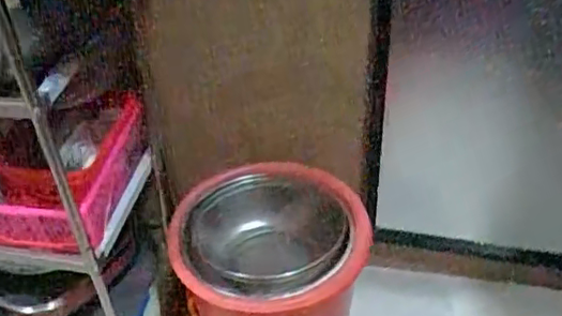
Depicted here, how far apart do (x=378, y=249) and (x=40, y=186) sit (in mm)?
696

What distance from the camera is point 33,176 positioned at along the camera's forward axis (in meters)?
0.937

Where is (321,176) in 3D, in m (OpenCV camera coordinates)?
(0.067, 0.031, 1.116)

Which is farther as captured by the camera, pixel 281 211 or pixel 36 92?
pixel 281 211

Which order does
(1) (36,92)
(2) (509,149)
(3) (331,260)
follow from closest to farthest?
(1) (36,92), (3) (331,260), (2) (509,149)

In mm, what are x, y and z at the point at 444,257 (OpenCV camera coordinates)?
(321, 197, 1324)

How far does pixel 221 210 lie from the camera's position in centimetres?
116.0

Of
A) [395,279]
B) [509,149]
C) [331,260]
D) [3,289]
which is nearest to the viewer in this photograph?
[331,260]

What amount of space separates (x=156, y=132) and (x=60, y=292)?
1.110ft

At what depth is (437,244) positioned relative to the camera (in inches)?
52.33

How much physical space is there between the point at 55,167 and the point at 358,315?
25.59 inches

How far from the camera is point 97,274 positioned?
3.441 ft

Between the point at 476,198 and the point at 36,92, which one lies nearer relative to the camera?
the point at 36,92

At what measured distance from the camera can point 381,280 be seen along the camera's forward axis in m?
1.340

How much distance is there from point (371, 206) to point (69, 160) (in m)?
0.578

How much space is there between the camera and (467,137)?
4.010 ft

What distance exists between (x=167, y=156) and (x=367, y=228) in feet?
1.137

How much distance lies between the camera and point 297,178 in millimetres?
1131

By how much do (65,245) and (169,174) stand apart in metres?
0.209

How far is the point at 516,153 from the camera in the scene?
1.203 m

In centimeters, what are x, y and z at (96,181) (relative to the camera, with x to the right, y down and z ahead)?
(-29.2, 3.7, 102.4)

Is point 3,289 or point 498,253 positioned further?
point 498,253

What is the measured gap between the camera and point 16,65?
0.774 m
